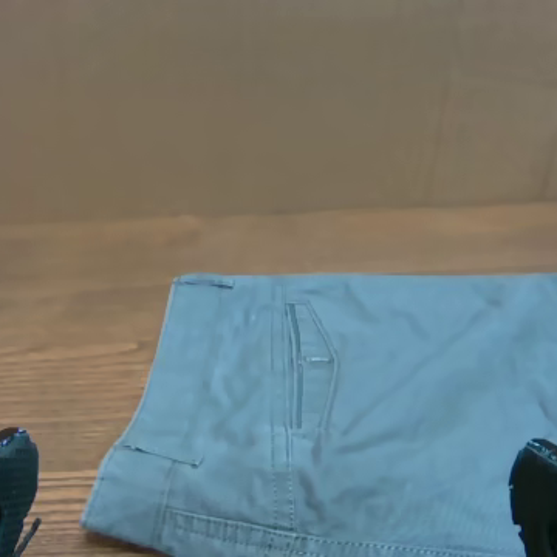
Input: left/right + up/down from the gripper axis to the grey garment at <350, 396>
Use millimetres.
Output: right 44 mm and down 127 mm
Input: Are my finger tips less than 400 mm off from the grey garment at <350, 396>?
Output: yep
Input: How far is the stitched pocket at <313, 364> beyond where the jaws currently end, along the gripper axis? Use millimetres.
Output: 205 mm
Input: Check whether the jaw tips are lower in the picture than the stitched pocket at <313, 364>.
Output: yep
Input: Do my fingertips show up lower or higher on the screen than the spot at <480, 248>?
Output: lower
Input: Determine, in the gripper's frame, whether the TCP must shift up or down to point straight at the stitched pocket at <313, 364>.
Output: down
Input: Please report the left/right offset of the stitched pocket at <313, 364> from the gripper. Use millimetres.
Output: right 23 mm
